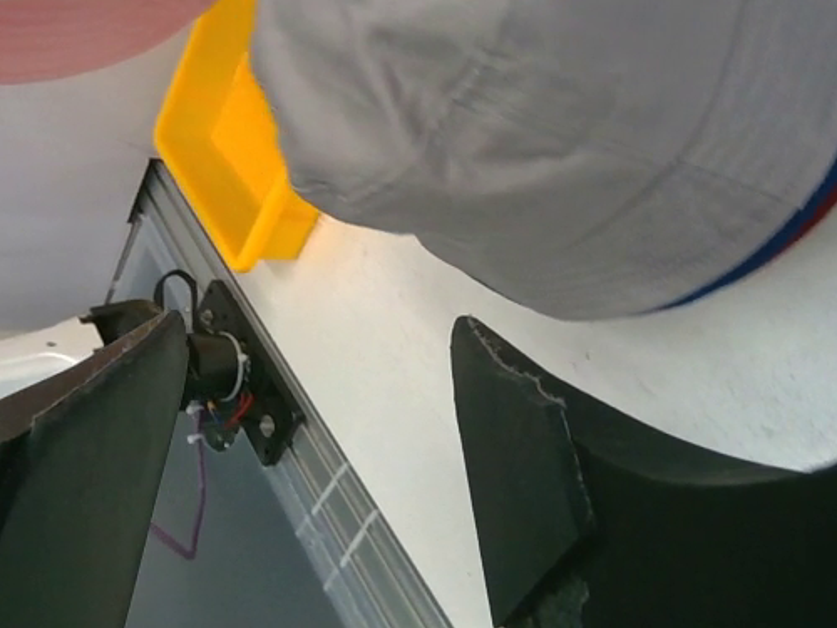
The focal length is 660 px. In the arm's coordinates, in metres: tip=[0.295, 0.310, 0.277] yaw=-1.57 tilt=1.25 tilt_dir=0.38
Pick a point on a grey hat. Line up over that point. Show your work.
Grey hat: pixel (581, 66)
Spot straight below the gripper: (732, 360)
Error right in the image ≈ 0.036 m (measured in the arm's xy plane; from this camera angle, the point appears left of the landing spot)
Error up in the image ≈ 0.073 m
Image right, in the arm's axes = (cos(yaw), sin(yaw)) = (cos(-1.57), sin(-1.57)) = (0.001, -1.000)
Image up, in the arm's axes = (-sin(yaw), cos(yaw)) = (1.000, 0.001)
Move = error right × image right + error up × image up = 0.036 × (0.001, -1.000) + 0.073 × (1.000, 0.001) = (0.073, -0.036) m
Target = tip + move = (0.295, 0.310) + (0.073, -0.036) = (0.368, 0.274) m
Length of the move = √(0.073² + (-0.036)²) = 0.081 m
Lined up to begin with (within 0.02 m)? 0.081 ≥ 0.02, so no
